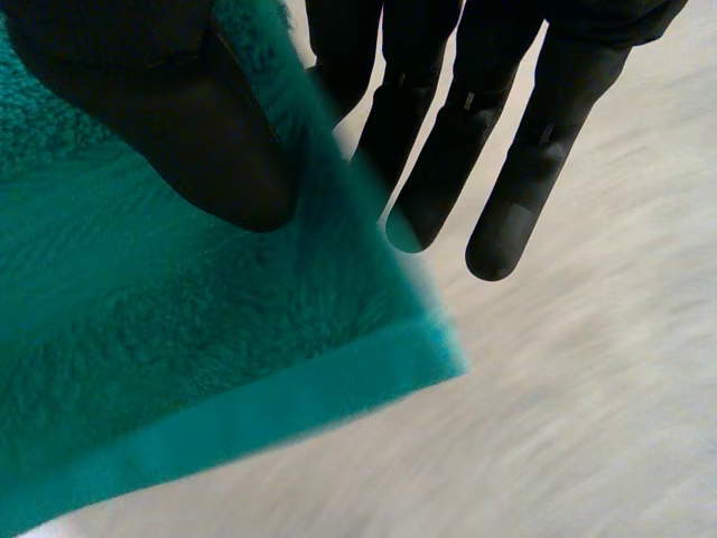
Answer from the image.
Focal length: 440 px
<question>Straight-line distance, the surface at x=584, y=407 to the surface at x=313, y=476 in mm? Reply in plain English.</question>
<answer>Straight-line distance, the surface at x=584, y=407 to the surface at x=313, y=476: 356 mm.</answer>
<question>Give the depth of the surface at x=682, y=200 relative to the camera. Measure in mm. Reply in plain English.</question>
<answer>In this image, the depth of the surface at x=682, y=200 is roughly 584 mm.</answer>
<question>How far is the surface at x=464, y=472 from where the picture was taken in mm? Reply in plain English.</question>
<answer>The distance between the lens and the surface at x=464, y=472 is 549 mm.</answer>
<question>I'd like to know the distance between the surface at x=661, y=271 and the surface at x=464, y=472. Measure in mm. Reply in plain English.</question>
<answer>Between the surface at x=661, y=271 and the surface at x=464, y=472, the distance is 370 mm.</answer>
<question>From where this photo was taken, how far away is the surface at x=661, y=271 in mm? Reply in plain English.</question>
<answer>From the lens, the surface at x=661, y=271 is about 581 mm away.</answer>
